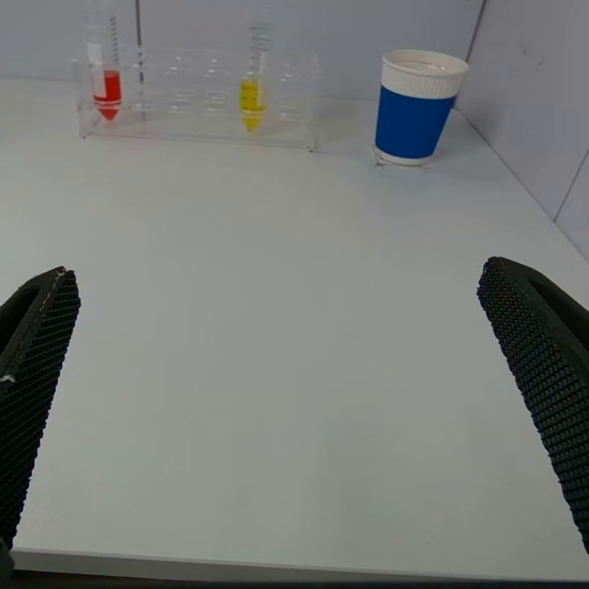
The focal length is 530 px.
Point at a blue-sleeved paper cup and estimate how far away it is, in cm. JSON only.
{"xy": [424, 74], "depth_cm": 45.6}
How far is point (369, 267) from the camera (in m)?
0.374
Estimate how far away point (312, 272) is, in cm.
36.5
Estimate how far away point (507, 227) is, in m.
0.429
